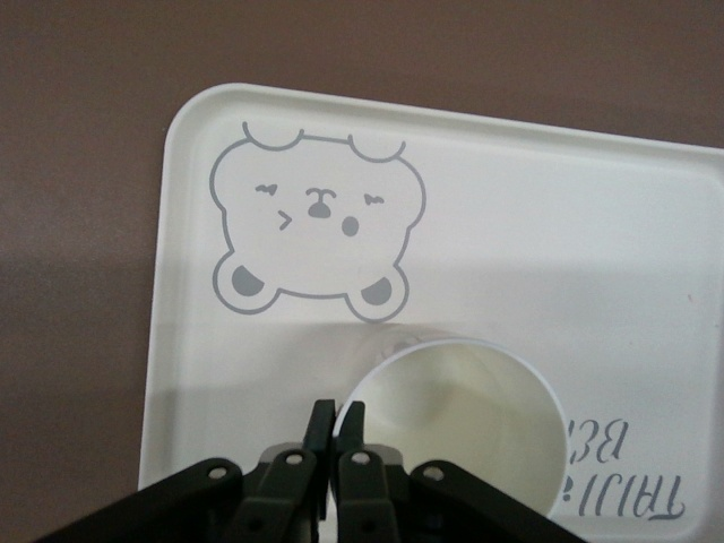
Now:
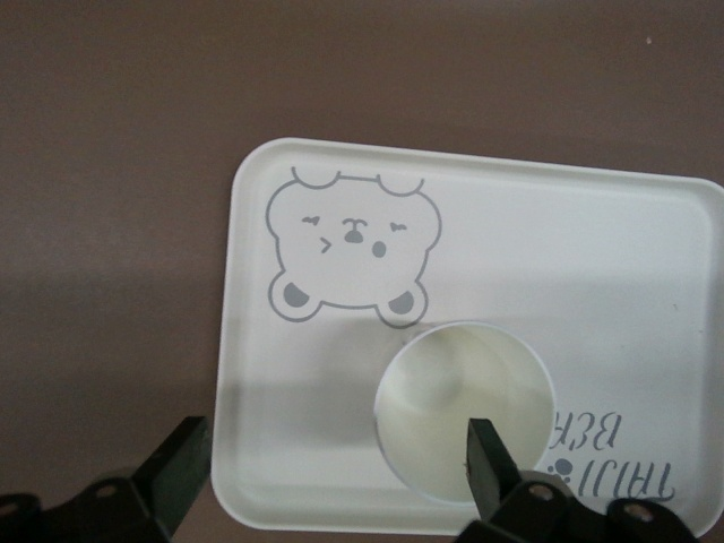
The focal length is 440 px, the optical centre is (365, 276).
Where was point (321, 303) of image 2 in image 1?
[279, 291]
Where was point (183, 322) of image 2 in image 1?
[104, 315]
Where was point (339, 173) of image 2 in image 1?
[302, 132]
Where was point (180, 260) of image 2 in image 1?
[99, 237]
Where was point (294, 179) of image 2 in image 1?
[246, 137]
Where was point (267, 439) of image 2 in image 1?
hidden
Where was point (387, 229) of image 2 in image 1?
[360, 201]
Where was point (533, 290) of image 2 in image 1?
[532, 277]
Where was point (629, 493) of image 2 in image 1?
[635, 511]
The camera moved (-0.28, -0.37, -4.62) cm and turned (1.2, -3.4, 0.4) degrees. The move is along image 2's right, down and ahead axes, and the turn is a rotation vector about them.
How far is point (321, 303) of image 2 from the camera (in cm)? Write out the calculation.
Same point in image 1: (279, 291)
Lens distortion: small
With the camera's turn undone = (279, 291) rotated by (-1.2, 3.4, -0.4) degrees = (306, 301)
Disparity in x = 306 - 321 = -15 px
Pixels from centre = 306 - 365 = -59 px
Depth = (focal length · move right - pixels from centre · move ahead) / disparity = (440 · (-0.28) - (-59) · (-4.62)) / (-15) = (-123.2 - 272.58) / (-15) = -395.78 / (-15) = 26.4 cm
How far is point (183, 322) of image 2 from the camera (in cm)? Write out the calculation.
Same point in image 1: (104, 315)
Lens distortion: small
With the camera's turn undone = (104, 315) rotated by (-1.2, 3.4, -0.4) degrees = (138, 325)
Disparity in x = 138 - 183 = -45 px
Pixels from centre = 138 - 365 = -227 px
Depth = (focal length · move right - pixels from centre · move ahead) / disparity = (440 · (-0.28) - (-227) · (-4.62)) / (-45) = (-123.2 - 1048.74) / (-45) = -1171.94 / (-45) = 26.0 cm
